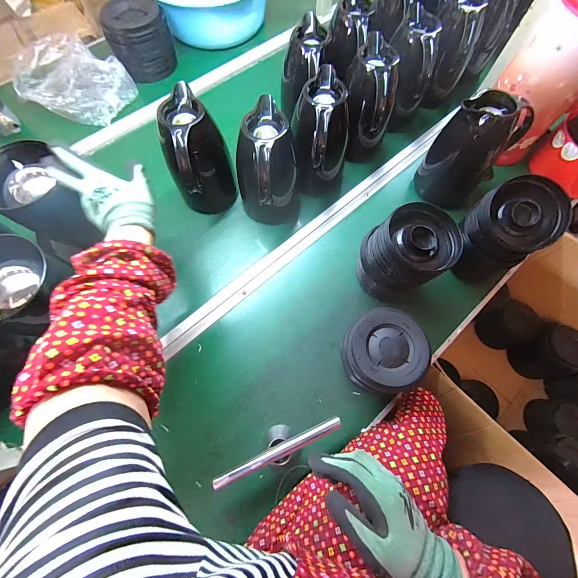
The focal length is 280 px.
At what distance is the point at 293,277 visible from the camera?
0.572 metres

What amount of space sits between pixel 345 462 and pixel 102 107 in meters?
0.928

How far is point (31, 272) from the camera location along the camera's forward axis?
42.0 centimetres

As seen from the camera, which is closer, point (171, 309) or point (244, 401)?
point (244, 401)

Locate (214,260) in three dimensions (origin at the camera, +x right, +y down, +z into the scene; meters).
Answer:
(-0.160, -0.060, 0.595)

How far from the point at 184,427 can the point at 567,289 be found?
3.196 ft

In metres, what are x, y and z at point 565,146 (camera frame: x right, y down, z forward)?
(0.601, -0.310, 0.587)

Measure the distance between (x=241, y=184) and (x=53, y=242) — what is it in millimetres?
347

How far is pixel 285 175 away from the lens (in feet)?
1.719

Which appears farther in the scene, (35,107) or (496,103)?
(35,107)

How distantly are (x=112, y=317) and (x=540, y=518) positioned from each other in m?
0.592

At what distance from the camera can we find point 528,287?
0.836 m

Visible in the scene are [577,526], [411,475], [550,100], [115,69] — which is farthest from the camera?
[115,69]

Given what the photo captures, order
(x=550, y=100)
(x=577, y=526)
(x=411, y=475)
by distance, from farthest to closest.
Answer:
(x=550, y=100) → (x=577, y=526) → (x=411, y=475)

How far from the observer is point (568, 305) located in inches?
29.39

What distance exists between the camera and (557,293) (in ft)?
2.466

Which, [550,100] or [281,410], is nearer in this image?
[281,410]

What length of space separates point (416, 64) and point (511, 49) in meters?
0.203

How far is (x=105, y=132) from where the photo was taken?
679mm

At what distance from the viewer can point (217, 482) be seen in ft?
1.300

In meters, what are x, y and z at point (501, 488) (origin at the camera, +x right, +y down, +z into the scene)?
(0.311, 0.291, 0.397)

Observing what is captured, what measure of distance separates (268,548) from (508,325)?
87.8 centimetres

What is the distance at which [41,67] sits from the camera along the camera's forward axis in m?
0.739
